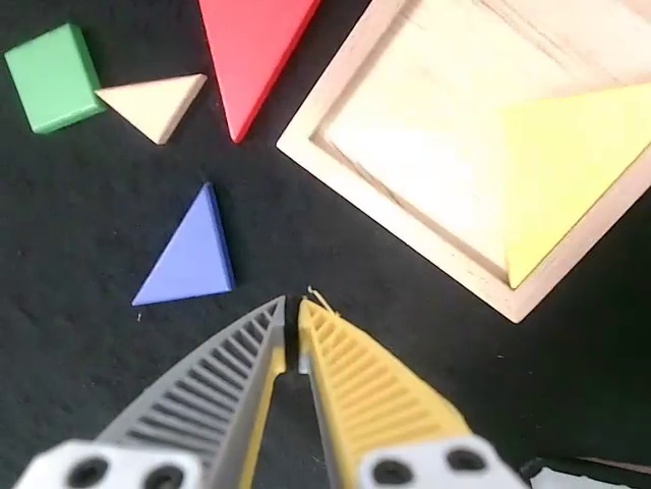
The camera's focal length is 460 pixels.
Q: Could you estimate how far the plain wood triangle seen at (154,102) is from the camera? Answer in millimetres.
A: 190 millimetres
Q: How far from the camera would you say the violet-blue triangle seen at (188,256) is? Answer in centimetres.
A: 20.1 centimetres
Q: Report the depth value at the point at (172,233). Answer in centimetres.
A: 20.8 centimetres
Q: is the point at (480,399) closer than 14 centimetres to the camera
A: no
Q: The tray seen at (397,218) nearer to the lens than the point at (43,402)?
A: yes
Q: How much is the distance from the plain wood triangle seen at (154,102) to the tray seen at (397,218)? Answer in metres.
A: 0.110 metres
